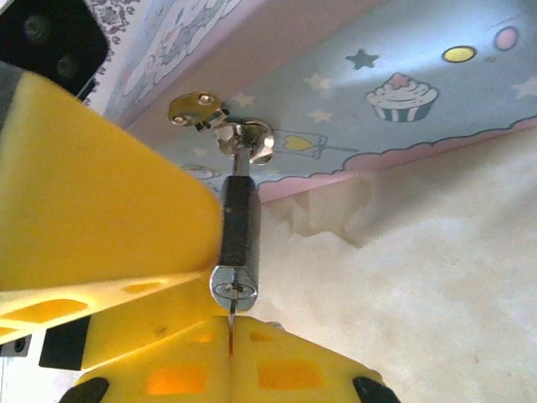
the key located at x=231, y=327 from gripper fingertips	1 cm.
